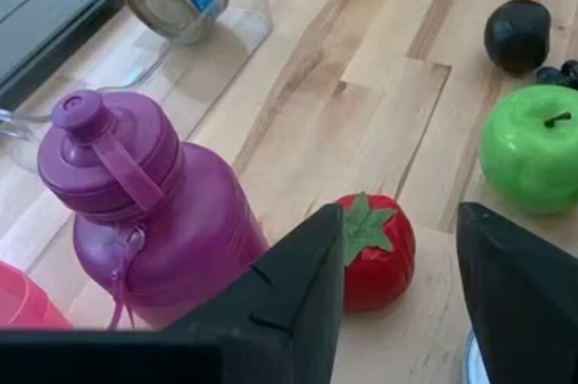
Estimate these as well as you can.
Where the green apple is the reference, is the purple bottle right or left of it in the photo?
Left.
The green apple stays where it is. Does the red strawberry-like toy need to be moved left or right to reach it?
Right.
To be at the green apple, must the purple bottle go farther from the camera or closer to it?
Farther.
